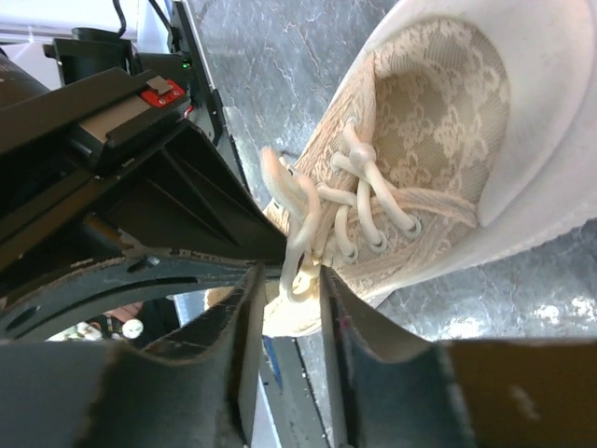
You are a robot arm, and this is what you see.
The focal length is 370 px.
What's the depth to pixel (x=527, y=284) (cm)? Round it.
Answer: about 15 cm
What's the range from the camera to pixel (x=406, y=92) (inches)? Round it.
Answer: about 5 in
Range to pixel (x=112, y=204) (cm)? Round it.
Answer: about 12 cm
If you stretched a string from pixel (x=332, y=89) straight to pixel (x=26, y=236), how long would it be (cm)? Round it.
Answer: about 19 cm
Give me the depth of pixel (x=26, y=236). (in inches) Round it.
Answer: about 3 in
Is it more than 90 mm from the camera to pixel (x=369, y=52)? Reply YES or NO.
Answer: YES
